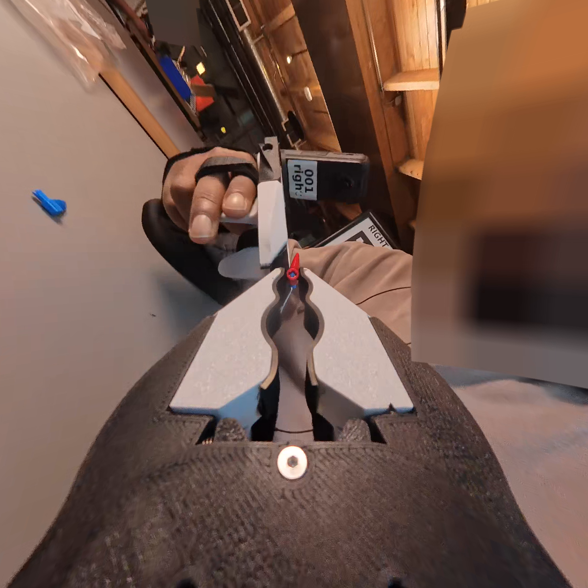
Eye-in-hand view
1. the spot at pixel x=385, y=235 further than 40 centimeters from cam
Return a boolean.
True
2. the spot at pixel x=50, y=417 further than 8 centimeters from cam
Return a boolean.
True
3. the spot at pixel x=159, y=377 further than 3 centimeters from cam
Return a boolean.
True
